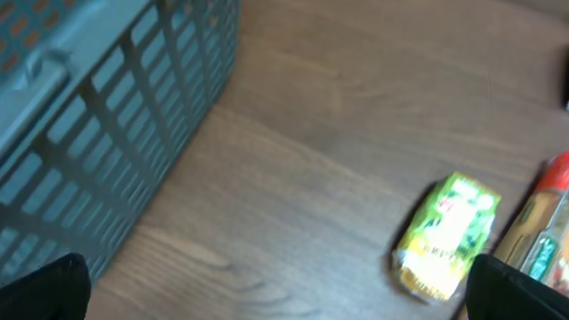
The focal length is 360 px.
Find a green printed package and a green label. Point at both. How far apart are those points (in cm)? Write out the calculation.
Green printed package: pixel (443, 240), depth ~ 36.8 cm
Green label: pixel (549, 247), depth ~ 35.7 cm
Offset across the image ~ 10.2 cm
Depth offset = 36.8 - 35.7 = 1.1 cm
Distance = sqrt(offset across the image**2 + depth offset**2) = sqrt(10.2**2 + 1.1**2) = 10.3 cm
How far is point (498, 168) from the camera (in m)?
0.440
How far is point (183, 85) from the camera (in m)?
0.317
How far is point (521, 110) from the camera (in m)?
0.475
